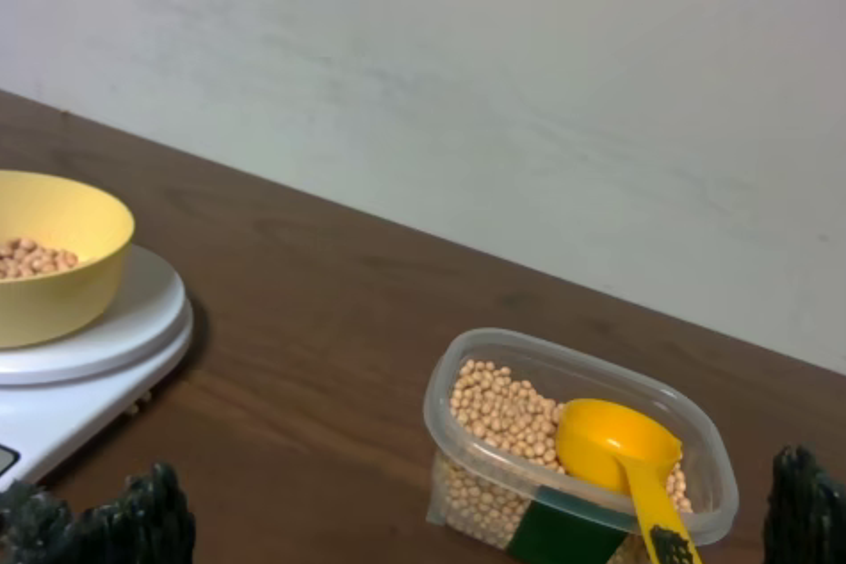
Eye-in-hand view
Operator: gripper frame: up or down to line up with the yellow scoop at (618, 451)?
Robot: down
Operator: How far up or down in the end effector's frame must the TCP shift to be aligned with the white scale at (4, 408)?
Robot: down: 7.6 cm
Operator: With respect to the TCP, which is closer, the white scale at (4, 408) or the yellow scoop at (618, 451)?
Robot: yellow scoop
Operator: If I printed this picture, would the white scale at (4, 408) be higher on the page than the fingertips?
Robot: yes
